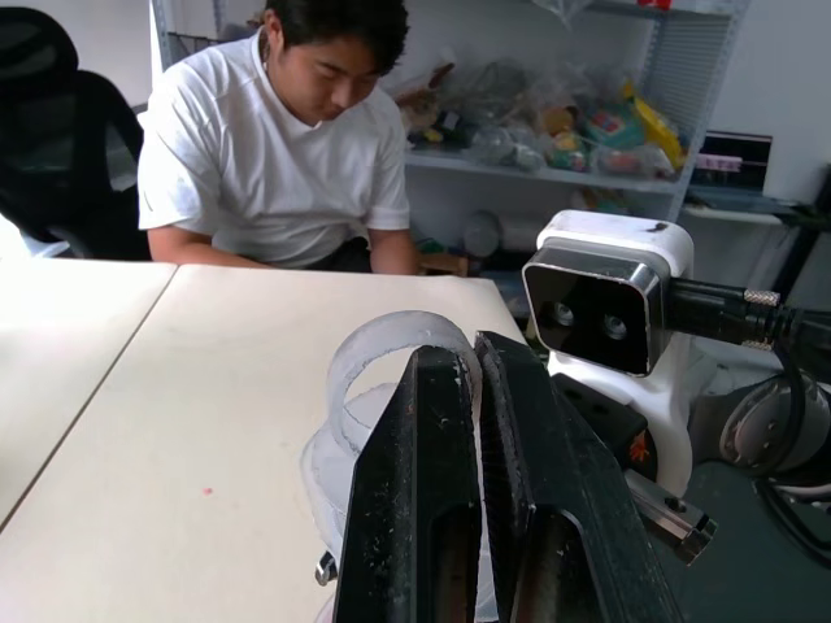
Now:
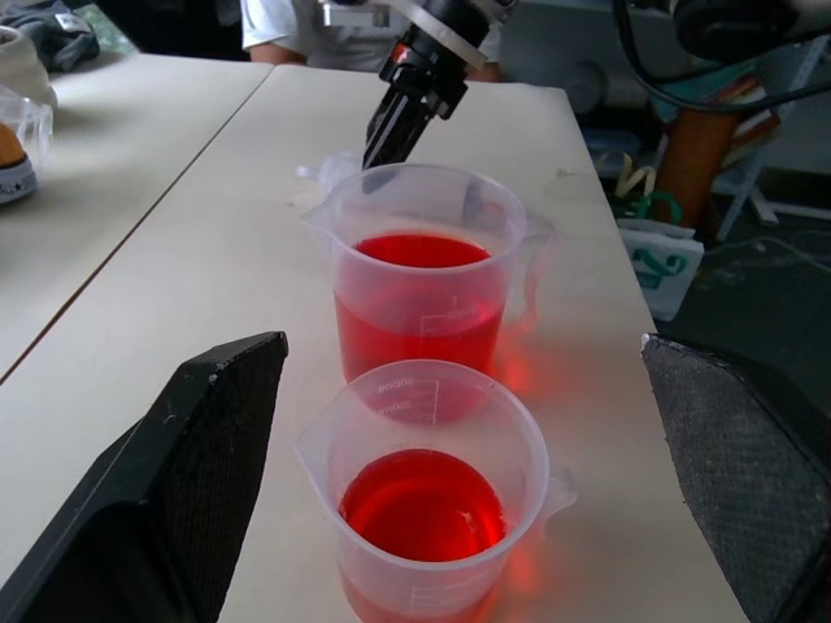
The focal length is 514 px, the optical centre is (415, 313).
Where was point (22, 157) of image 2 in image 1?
out of view
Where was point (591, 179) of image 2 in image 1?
hidden
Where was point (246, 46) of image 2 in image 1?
[142, 228]
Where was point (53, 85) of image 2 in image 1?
out of view
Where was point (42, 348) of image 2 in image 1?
out of view
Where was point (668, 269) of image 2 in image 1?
hidden
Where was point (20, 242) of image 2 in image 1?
out of view
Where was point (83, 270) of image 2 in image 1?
out of view
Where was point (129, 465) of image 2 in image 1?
on the gripper
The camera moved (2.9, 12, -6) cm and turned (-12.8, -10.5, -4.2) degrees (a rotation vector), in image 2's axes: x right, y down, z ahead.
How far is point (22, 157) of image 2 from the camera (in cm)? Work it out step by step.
In image 1: out of view, so can't triangulate
Depth ≈ 38.3 cm
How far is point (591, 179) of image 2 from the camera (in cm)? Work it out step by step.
In image 1: hidden, so can't triangulate
Depth ≈ 46.8 cm
